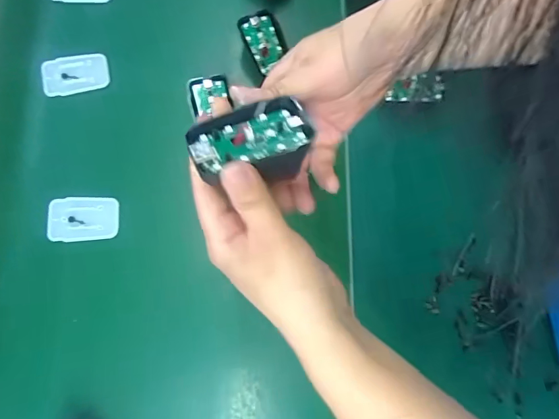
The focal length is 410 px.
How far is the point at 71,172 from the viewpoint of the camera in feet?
2.046

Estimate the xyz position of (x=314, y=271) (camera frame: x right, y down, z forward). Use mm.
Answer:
(20, 35, 230)

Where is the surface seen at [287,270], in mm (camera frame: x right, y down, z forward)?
(4, 33, 220)

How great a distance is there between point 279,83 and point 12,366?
0.423 m

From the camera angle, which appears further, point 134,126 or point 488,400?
point 134,126

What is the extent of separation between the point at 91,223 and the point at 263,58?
253mm

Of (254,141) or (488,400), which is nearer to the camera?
(254,141)

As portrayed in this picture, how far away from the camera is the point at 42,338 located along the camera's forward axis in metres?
0.460

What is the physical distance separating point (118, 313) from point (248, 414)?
202 mm

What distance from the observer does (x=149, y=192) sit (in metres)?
0.633

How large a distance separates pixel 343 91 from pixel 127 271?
1.219 feet

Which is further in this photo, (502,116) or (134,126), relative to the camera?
(134,126)

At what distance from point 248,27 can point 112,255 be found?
0.318 m

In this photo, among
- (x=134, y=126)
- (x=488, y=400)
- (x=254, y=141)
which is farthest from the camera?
(x=134, y=126)

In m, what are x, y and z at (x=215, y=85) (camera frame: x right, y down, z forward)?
(-0.067, -0.129, 0.424)

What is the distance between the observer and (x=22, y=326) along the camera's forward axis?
17.99 inches

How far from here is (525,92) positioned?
425 mm

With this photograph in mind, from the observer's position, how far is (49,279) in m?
0.482

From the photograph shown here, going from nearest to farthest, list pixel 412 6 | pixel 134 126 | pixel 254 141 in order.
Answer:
pixel 254 141 → pixel 412 6 → pixel 134 126

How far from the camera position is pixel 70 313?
0.477 metres

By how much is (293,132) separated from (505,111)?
31.4 centimetres

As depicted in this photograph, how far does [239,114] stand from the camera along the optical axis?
9.58 inches

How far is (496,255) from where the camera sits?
434 mm
